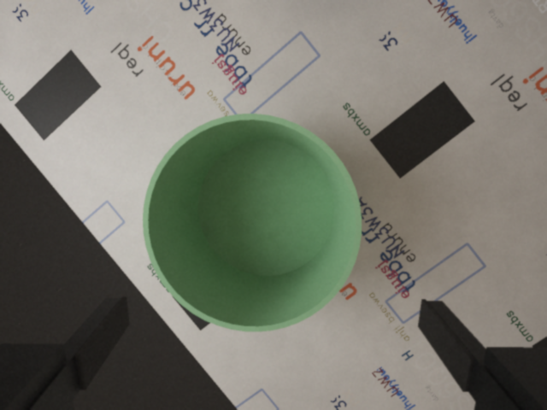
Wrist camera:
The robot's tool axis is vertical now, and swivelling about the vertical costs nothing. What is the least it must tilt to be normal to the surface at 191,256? about 87°
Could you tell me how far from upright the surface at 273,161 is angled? about 90°
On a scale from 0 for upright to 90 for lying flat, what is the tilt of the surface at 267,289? about 4°
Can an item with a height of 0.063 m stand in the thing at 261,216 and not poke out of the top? yes
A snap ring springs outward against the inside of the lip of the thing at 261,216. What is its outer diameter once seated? about 0.171 m
